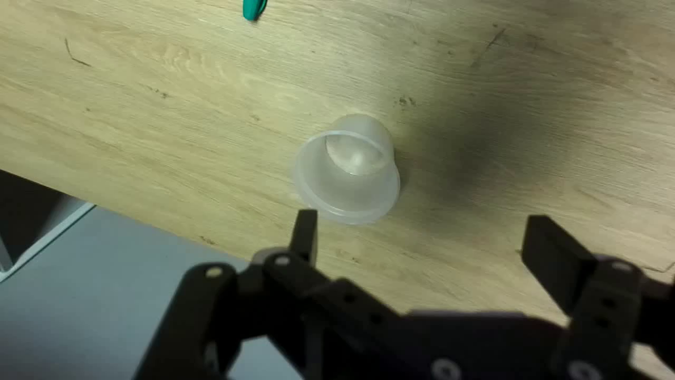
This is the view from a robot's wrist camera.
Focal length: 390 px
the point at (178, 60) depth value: 44.5 centimetres
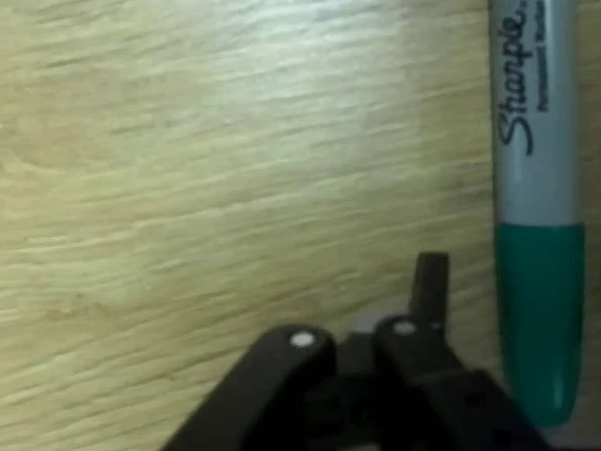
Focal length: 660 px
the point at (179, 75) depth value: 16.3 centimetres
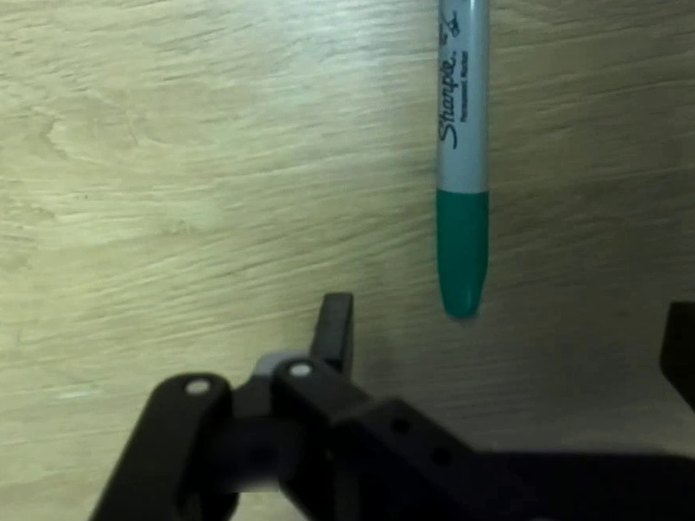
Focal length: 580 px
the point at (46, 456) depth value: 27.5 centimetres
